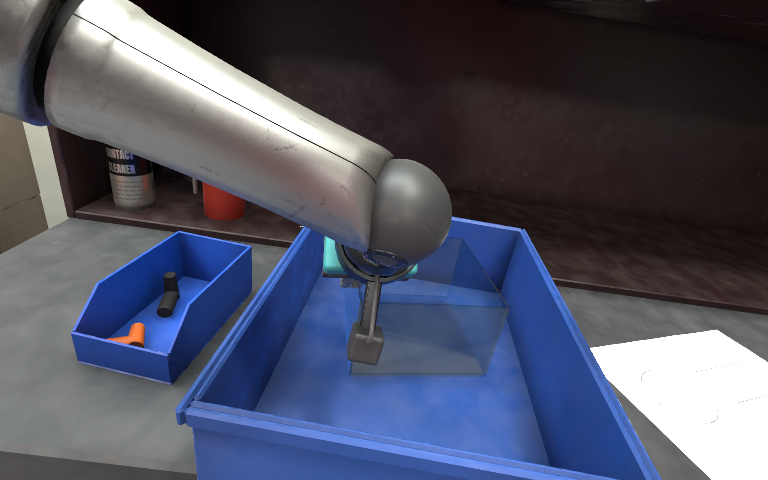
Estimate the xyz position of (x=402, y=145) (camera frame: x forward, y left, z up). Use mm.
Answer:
(1051, -49, 250)

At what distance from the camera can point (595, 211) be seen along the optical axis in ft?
3.58

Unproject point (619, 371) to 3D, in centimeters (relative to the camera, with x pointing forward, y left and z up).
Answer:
(52.5, -31.1, -17.4)

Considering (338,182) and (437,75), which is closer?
(338,182)

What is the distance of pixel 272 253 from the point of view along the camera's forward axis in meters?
0.67

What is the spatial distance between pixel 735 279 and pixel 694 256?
9.5cm

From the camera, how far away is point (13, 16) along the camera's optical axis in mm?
146

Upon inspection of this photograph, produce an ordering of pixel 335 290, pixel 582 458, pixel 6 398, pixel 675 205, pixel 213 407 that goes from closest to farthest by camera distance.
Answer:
pixel 213 407, pixel 582 458, pixel 6 398, pixel 335 290, pixel 675 205

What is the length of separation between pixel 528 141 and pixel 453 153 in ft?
0.64

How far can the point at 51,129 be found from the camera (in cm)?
61.3

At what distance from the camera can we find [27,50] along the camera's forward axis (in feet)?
0.50

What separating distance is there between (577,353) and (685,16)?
2.432 feet

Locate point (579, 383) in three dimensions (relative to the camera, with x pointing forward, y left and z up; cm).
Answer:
(35.3, -17.4, -12.8)

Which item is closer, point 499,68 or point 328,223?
point 328,223

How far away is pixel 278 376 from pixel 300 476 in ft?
0.55

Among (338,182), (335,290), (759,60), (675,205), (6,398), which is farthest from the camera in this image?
(675,205)

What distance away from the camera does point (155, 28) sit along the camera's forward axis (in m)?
0.18

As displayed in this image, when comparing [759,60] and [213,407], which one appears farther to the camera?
[759,60]

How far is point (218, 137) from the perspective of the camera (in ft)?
0.61

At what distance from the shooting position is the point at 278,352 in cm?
44.4

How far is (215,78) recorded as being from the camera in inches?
7.32

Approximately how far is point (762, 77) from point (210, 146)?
4.265 ft

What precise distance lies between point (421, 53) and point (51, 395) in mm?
922
